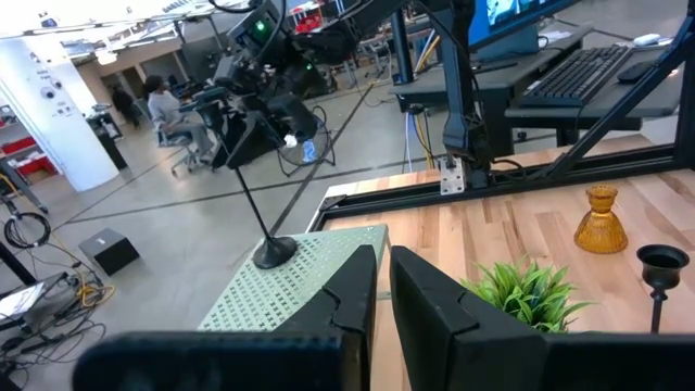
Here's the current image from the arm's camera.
- For the fingers to point straight at the tall black holder at pixel <665, 260>, how much horizontal and vertical travel is needed? [inches] A rough figure will do.
- Right by 10 inches, down by 4 inches.
- Say the depth of the tall black holder at pixel <665, 260>. [inches] A rough figure will do.
- About 11 inches.
